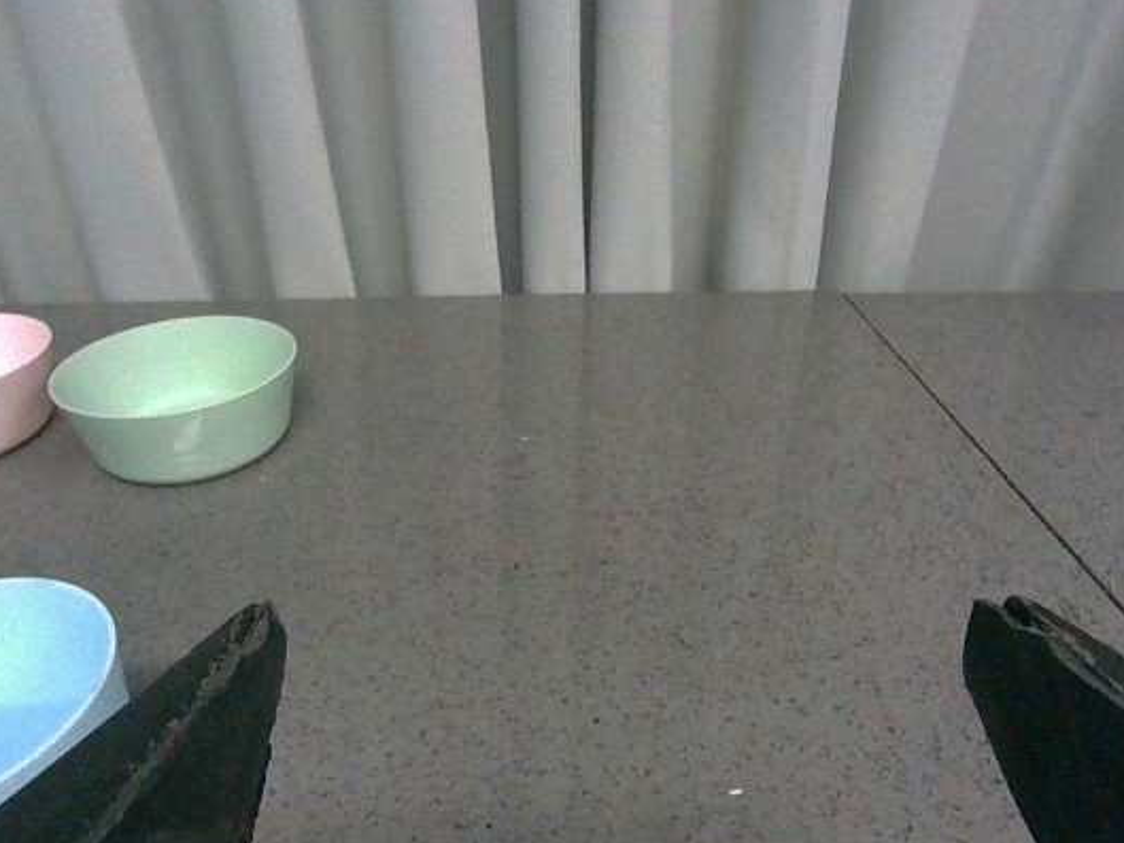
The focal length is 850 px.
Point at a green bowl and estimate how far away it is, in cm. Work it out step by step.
Location: (151, 429)
Endpoints: (70, 421), (291, 380)
Apparent size = √((291 - 70)² + (421 - 380)²) = 225 px
Actual size ≈ 10.0 cm
Distance from the camera = focal length · actual size / apparent size = 850 · 10.0 / 225 = 37.8 cm
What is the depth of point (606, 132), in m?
0.58
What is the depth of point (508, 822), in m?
0.25
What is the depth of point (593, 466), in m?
0.42
